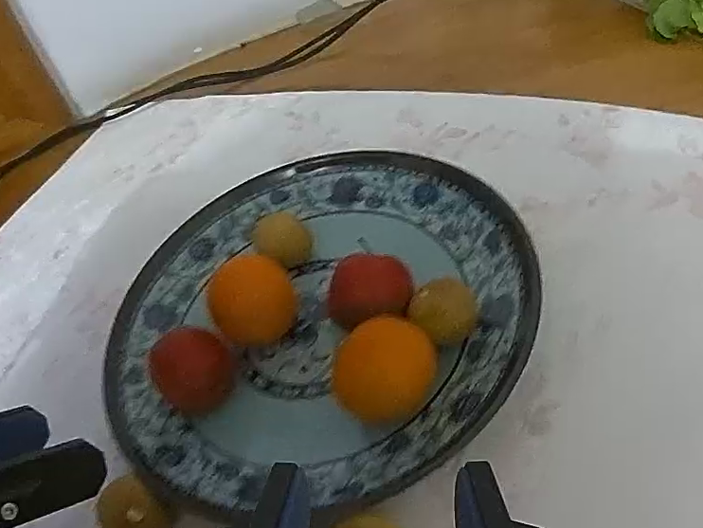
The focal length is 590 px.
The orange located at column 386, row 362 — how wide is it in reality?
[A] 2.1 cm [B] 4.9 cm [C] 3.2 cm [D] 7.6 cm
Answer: C
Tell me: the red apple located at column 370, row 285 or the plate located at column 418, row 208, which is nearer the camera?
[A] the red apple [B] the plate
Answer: A
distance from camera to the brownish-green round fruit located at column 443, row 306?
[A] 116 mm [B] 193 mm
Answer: B
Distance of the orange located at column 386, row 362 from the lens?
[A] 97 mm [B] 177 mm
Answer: B
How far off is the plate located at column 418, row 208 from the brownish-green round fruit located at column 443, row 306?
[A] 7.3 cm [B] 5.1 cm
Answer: A
